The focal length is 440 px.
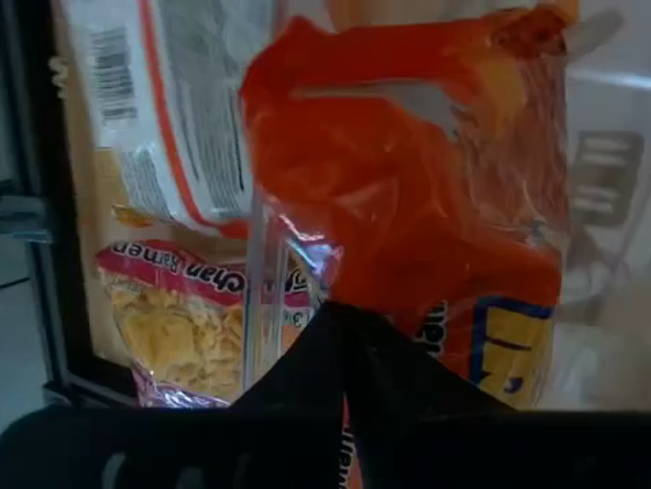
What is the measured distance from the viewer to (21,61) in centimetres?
19.6

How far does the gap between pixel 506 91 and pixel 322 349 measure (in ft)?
0.226

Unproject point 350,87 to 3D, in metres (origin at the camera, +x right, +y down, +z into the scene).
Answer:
(0.005, -0.035, 0.097)

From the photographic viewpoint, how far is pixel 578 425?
35 millimetres

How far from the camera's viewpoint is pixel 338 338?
0.084m

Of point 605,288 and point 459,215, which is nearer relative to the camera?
point 459,215

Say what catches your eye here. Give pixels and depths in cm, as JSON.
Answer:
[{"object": "orange packet", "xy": [415, 204], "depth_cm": 9.3}]

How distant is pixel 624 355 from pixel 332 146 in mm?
151

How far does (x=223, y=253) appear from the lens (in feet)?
0.597

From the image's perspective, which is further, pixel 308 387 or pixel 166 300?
pixel 166 300

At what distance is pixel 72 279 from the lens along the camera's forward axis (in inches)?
9.24

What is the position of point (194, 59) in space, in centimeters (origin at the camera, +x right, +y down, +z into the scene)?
(-4.5, -6.3, 14.8)

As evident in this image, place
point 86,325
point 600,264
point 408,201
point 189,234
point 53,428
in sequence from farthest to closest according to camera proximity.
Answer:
point 86,325 > point 189,234 > point 600,264 > point 408,201 > point 53,428

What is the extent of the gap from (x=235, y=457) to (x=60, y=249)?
231 mm

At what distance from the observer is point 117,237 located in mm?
218

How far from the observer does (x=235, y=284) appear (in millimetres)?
169

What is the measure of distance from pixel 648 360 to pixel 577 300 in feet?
0.115

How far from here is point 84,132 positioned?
21.2 cm
